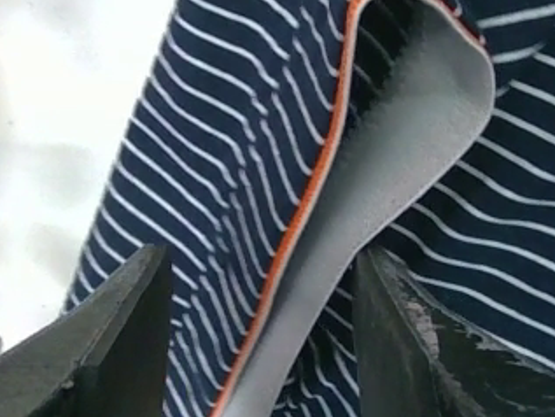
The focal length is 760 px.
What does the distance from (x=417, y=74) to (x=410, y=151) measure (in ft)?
0.045

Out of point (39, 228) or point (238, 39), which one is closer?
point (238, 39)

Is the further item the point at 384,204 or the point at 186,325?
the point at 186,325

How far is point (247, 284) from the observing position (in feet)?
0.495

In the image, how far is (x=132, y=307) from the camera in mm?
107

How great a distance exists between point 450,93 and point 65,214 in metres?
0.152

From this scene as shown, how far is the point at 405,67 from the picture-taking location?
0.438 feet

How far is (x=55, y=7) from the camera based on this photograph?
0.225 m

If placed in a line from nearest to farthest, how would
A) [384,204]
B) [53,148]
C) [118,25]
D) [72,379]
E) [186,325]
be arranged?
[72,379]
[384,204]
[186,325]
[118,25]
[53,148]

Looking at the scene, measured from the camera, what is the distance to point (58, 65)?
0.754ft

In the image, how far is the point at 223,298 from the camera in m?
0.157

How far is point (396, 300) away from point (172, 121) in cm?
8.0

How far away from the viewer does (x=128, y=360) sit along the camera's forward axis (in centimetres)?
10.0

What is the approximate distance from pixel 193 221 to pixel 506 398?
102mm

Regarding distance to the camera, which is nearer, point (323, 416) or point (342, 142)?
point (342, 142)

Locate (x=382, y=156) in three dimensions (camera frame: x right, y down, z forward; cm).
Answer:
(1.9, -0.9, 13.6)

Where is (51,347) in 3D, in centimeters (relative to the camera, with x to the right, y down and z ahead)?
(-2.8, 1.7, 9.3)

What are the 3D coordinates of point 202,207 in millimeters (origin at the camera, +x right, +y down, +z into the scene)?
(-16, 0, 165)

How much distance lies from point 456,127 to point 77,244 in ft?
0.490

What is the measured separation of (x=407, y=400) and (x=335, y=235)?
0.188 feet

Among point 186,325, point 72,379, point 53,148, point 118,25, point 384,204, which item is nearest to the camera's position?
point 72,379

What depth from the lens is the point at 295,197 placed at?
13.9 cm

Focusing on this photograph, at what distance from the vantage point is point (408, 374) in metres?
0.088
